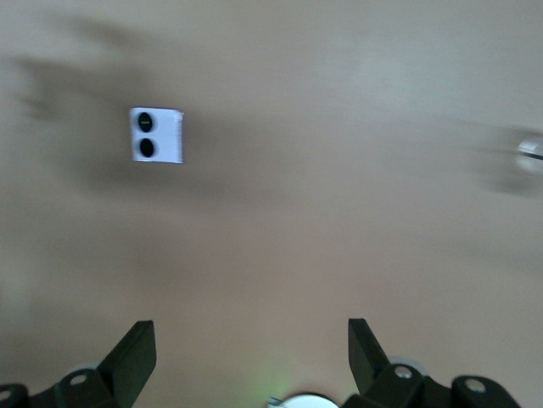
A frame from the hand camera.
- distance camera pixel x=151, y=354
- Pixel x=151, y=354 sits about 14.7 centimetres away.
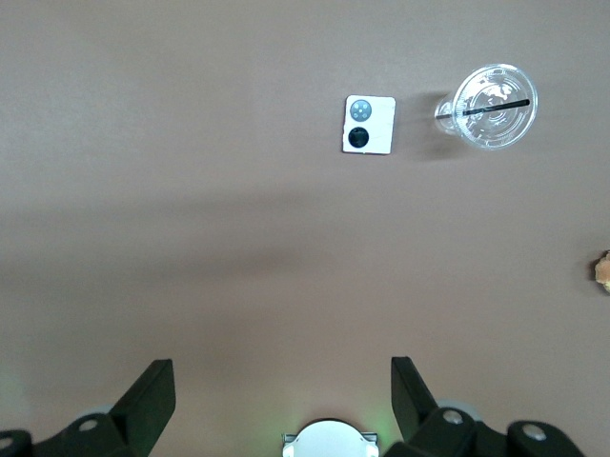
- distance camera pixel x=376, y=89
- Pixel x=376, y=89 sits about 56.4 centimetres away.
